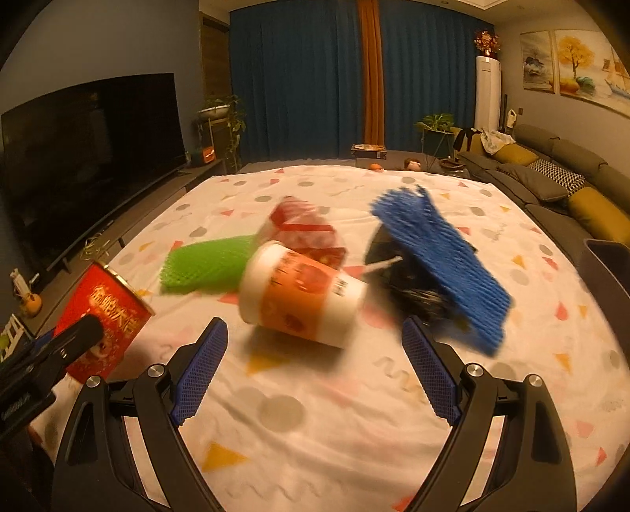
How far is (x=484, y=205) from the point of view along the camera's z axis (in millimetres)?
399

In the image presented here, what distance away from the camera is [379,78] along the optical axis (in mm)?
2369

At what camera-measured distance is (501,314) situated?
18.3 cm

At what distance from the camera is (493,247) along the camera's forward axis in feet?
0.938

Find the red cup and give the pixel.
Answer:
(103,315)

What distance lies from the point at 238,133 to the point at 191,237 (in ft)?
7.165

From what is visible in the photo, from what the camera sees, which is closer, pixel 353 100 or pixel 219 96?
pixel 219 96

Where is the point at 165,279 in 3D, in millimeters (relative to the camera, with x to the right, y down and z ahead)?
(-173, 25, 247)

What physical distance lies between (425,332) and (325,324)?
76 mm

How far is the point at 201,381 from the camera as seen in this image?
80mm

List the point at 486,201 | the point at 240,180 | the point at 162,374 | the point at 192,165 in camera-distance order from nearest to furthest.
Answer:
1. the point at 162,374
2. the point at 486,201
3. the point at 240,180
4. the point at 192,165

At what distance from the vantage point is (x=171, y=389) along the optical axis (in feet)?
0.206

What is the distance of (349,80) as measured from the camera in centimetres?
243.6

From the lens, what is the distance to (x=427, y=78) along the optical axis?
7.354 feet

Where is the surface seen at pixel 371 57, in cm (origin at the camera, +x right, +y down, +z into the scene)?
(72.1, -249.1, 220.8)

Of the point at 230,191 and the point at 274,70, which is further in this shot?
the point at 274,70

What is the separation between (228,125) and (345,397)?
2.379 metres

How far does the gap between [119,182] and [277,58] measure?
8.279 feet
